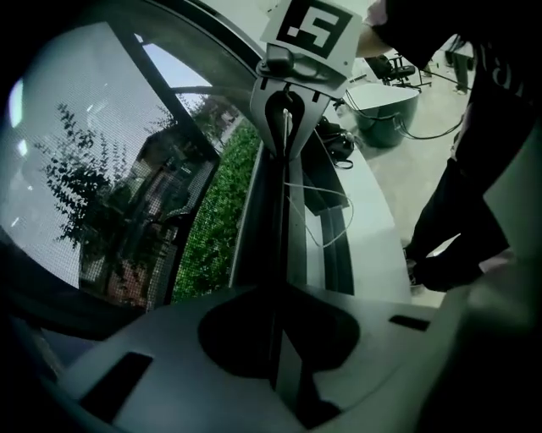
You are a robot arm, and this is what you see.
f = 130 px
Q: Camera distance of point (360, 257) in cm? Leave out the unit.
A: 62.6
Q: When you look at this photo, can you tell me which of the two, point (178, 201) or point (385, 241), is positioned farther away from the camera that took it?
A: point (385, 241)
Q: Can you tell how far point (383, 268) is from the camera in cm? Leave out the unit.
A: 53.1
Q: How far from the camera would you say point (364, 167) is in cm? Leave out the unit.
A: 78.7
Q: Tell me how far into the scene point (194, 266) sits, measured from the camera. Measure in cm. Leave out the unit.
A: 52.7
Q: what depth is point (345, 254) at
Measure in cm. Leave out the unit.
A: 67.6
